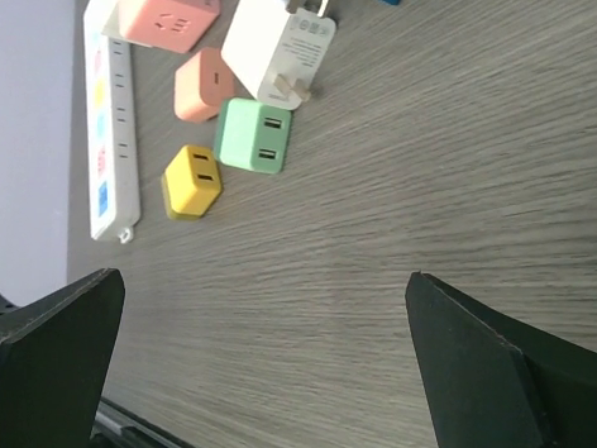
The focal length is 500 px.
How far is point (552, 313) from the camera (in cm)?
16.1
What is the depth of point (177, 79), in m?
0.362
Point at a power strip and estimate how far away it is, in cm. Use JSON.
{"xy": [108, 57], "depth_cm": 52.6}
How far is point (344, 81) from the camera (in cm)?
24.9
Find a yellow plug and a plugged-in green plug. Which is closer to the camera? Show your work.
Yellow plug: at (191, 182), depth: about 34.0 cm
Plugged-in green plug: at (253, 129), depth: about 27.8 cm
Depths: 27.8 < 34.0
Closer: plugged-in green plug
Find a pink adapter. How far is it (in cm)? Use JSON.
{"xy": [170, 5], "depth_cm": 35.6}
